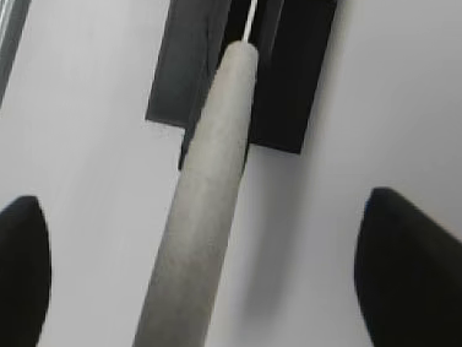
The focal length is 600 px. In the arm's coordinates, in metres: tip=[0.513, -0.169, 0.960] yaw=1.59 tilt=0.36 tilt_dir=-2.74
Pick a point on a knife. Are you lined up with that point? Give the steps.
Knife: at (191, 274)
Where the gripper would land: (221, 200)
Offset right in the picture ≈ -0.007 m
Offset up in the picture ≈ -0.019 m
Picture right, in the arm's axes = (cos(yaw), sin(yaw)) = (cos(1.59), sin(1.59)) = (-0.019, 1.000)
Picture up, in the arm's axes = (-sin(yaw), cos(yaw)) = (-1.000, -0.019)
Move = offset right * picture right + offset up * picture up = -0.007 * (-0.019, 1.000) + (-0.019) * (-1.000, -0.019) = (0.019, -0.007) m
Goal = tip + move = (0.513, -0.169) + (0.019, -0.007) = (0.532, -0.176) m
Length of the move = sqrt(0.019^2 + (-0.007)^2) = 0.02025 m
Lined up (within 0.02 m)? 0.02025 >= 0.02, so no
